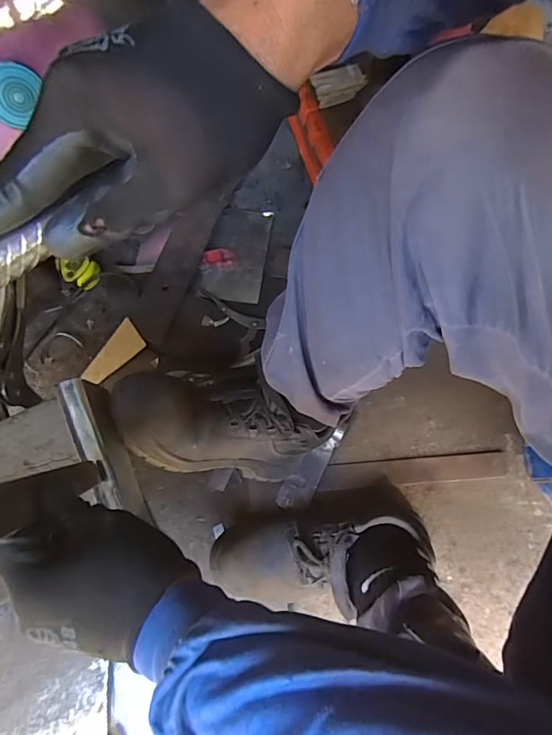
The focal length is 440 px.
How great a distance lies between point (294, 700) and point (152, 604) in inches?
4.02

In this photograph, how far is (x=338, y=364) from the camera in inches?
15.68

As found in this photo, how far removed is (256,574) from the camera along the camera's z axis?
58.3 centimetres

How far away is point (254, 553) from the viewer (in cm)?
58.7

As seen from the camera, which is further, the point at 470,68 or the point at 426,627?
the point at 426,627

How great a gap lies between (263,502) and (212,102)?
0.596 meters

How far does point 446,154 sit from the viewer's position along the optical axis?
9.07 inches

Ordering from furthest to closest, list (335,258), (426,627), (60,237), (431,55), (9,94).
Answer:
(9,94) → (426,627) → (335,258) → (431,55) → (60,237)

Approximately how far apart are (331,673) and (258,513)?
47.4cm

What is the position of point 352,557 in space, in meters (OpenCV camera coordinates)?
(0.097, 0.228, 0.535)

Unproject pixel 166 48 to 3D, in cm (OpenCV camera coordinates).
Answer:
(-4.4, -13.2, 18.2)

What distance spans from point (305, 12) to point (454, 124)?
0.318ft

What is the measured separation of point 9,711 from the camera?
435 millimetres

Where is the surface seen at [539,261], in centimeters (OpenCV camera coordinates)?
(16.4, -6.6, 25.9)

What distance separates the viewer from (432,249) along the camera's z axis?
27.1 centimetres

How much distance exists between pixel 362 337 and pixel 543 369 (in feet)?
0.472

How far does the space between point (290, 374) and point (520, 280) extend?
0.225 metres

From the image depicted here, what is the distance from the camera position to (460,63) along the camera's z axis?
0.737ft

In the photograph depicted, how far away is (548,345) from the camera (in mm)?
305

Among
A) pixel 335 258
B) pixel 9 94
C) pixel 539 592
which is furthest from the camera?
pixel 9 94

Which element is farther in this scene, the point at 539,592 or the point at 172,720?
the point at 539,592

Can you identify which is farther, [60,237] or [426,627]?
[426,627]

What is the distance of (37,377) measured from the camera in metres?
0.774
